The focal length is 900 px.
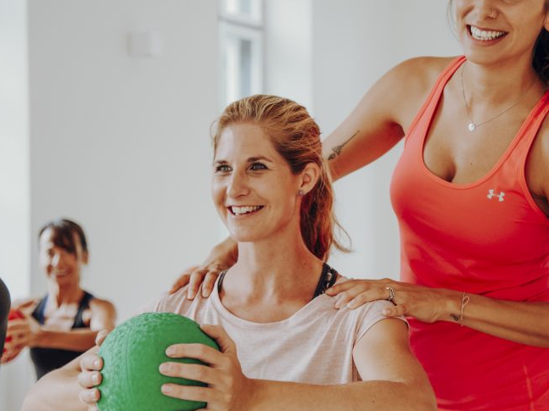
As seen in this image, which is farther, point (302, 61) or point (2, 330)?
point (302, 61)

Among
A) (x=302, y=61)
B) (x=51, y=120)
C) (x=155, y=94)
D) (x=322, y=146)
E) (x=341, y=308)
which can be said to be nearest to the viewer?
(x=341, y=308)

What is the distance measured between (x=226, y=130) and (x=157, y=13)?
11.0 feet

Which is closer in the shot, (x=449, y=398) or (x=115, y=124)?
(x=449, y=398)

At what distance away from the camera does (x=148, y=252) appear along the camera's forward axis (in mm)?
4862

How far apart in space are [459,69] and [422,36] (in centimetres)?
609

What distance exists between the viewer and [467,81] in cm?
181

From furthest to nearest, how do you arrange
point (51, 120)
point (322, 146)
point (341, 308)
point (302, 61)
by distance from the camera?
point (302, 61)
point (51, 120)
point (322, 146)
point (341, 308)

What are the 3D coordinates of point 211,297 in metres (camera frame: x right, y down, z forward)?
(-0.12, 0.17, 1.71)

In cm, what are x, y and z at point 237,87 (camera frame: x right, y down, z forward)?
(-27, -85, 648)

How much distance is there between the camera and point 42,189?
4.04 metres

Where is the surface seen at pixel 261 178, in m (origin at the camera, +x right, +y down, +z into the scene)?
(-0.02, -0.05, 1.64)

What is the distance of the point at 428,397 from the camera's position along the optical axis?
1359mm

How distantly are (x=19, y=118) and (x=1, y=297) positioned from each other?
2.17 m

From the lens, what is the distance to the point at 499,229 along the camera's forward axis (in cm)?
171

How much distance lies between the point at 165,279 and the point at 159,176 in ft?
1.89

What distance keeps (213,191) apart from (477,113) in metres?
0.54

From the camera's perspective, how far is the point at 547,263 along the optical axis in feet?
6.08

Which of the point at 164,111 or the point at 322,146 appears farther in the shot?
the point at 164,111

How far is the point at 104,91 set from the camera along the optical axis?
14.7ft

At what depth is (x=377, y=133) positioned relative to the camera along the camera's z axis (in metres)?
1.99

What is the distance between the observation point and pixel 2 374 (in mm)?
3909

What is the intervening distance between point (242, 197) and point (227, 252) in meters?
0.24
